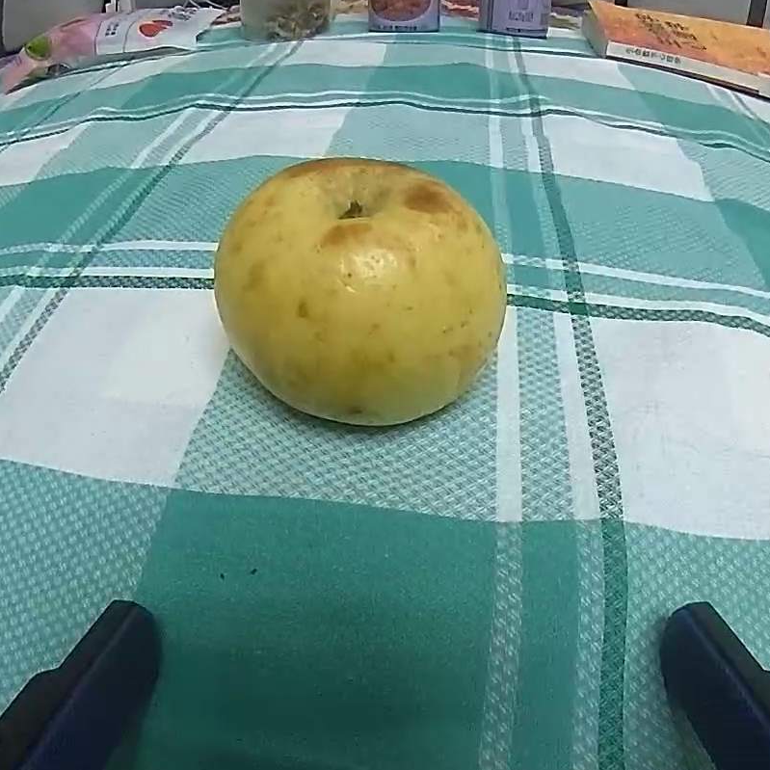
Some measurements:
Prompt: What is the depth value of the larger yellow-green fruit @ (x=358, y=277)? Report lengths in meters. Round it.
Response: roughly 0.11 m

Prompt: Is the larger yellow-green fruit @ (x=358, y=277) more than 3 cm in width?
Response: yes

